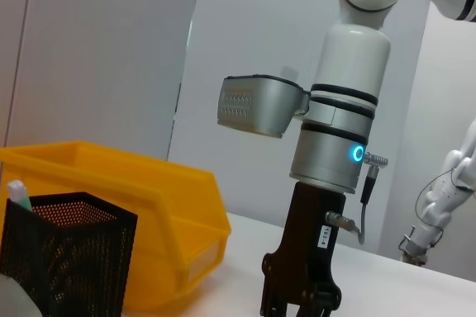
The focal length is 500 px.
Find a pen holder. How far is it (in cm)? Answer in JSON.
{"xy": [66, 251], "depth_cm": 35.5}
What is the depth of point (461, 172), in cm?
182.7
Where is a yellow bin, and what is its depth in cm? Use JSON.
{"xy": [183, 228], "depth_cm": 57.9}
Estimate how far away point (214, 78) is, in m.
0.923
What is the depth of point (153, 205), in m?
0.456
